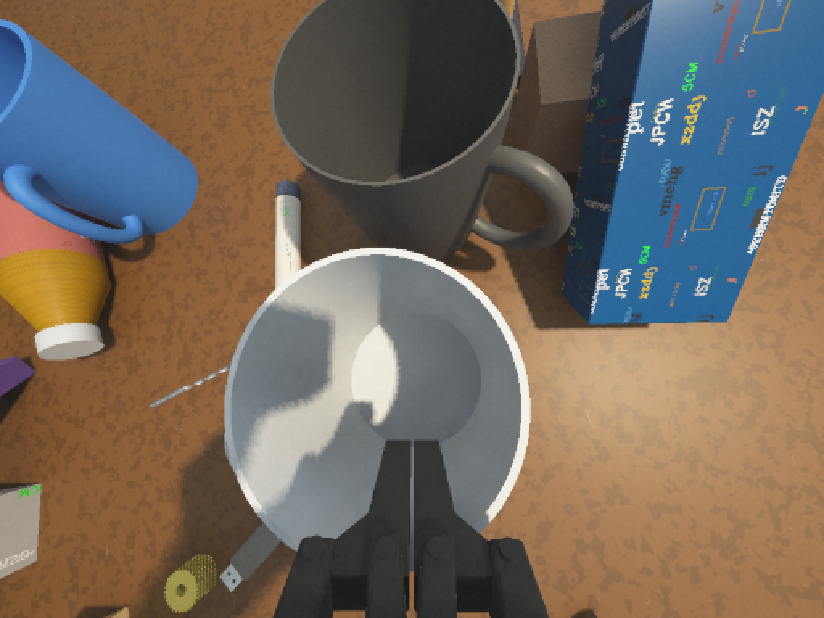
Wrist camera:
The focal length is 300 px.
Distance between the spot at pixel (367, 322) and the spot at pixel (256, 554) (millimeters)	157
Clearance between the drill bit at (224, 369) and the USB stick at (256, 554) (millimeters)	100
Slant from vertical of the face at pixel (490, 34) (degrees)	1
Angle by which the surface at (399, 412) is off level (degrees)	0
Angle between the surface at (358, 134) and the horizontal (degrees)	85
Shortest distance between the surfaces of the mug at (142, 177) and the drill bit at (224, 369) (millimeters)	107
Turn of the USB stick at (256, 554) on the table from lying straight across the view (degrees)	48
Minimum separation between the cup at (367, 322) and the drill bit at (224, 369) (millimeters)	89
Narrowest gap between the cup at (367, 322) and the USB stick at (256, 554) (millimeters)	79
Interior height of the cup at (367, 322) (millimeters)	103
